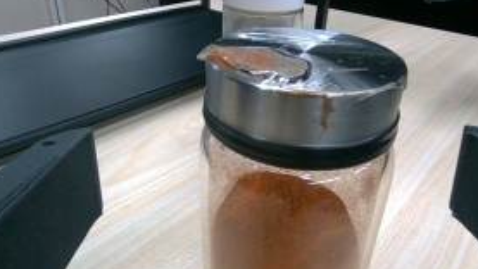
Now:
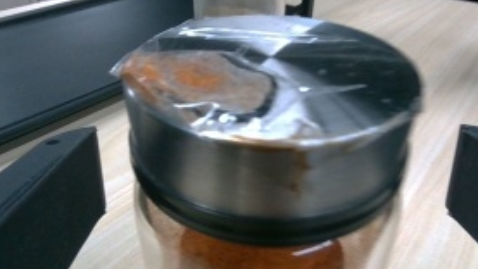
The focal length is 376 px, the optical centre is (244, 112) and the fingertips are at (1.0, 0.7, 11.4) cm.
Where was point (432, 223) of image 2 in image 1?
[427, 216]
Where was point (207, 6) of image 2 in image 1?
[235, 27]
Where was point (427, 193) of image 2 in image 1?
[423, 193]
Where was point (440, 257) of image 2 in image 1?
[433, 243]
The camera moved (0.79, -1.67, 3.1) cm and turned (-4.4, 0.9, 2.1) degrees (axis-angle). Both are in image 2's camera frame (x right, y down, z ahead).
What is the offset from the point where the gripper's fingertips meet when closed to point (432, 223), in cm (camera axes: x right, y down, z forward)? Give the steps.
Same point in image 1: (427, 216)
Lens distortion: small
With the camera's turn undone = (427, 216) rotated by (4.4, -0.9, -2.1) degrees = (420, 178)
Disparity in y = 178 − 223 = -45 px
Pixels from centre = 178 − 112 = 66 px
Depth = (focal length × move down − pixels from centre × move ahead) / disparity = (376 × (-1.67) − 66 × 3.1) / (-45) = (-627.92 − 204.6) / (-45) = -832.52 / (-45) = 18.5 cm
Right of the camera = (x − centre x) × depth / focal length = (432 − 244) × 18.5 / 376 = 9.2 cm
Down from the camera = (y − centre y) × depth / focal length = (223 − 112) × 18.5 / 376 = 5.5 cm
Offset = (right, down, depth) − fingertips = (9.2, 5.5, 18.5) − (1.0, 0.7, 11.4) = (8.2, 4.8, 7.1) cm
If I closed now, would that point be between the fingertips? no
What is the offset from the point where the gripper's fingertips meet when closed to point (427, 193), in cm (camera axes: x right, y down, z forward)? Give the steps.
Same point in image 1: (423, 193)
Lens distortion: small
With the camera's turn undone = (423, 193) rotated by (4.4, -0.9, -2.1) degrees = (416, 156)
Disparity in y = 156 − 193 = -37 px
Pixels from centre = 156 − 112 = 44 px
Depth = (focal length × move down − pixels from centre × move ahead) / disparity = (376 × (-1.67) − 44 × 3.1) / (-37) = (-627.92 − 136.4) / (-37) = -764.32 / (-37) = 20.7 cm
Right of the camera = (x − centre x) × depth / focal length = (427 − 244) × 20.7 / 376 = 10.1 cm
Down from the camera = (y − centre y) × depth / focal length = (193 − 112) × 20.7 / 376 = 4.5 cm
Offset = (right, down, depth) − fingertips = (10.1, 4.5, 20.7) − (1.0, 0.7, 11.4) = (9.1, 3.8, 9.3) cm
If I closed now, would that point be between the fingertips? no
